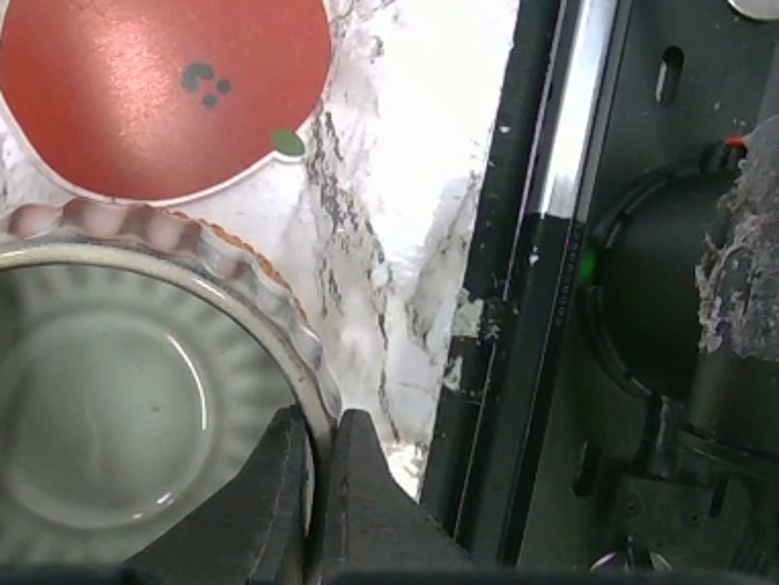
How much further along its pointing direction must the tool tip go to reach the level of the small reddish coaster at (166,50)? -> 10.7 cm
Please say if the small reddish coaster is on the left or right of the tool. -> Left
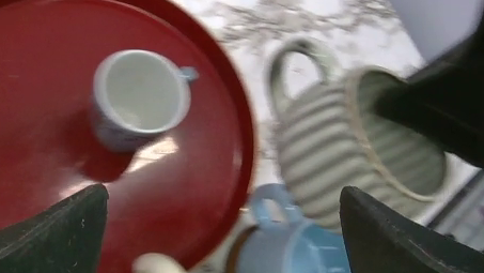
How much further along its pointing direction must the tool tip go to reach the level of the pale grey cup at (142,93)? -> 18.5 cm
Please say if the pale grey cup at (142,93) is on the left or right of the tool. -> Left
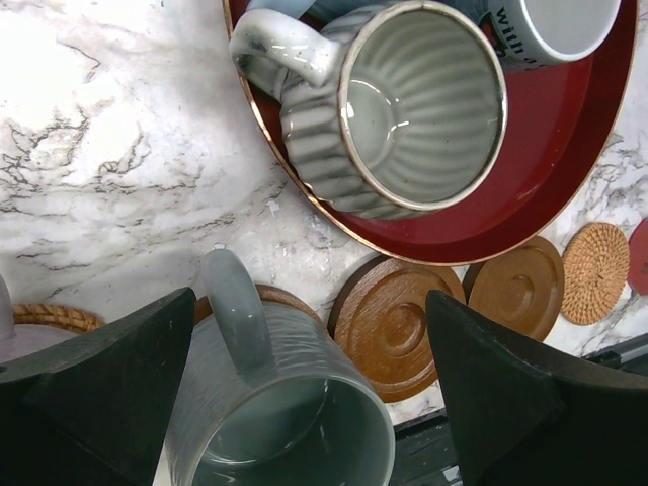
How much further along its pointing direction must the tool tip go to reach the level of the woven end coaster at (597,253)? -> 14.4 cm
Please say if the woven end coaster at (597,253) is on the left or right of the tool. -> Right
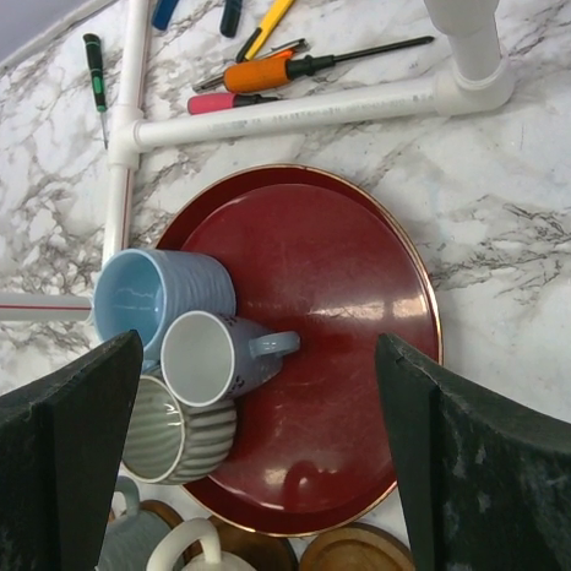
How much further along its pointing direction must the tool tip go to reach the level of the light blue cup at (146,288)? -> 21.1 cm
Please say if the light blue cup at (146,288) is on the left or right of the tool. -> Left
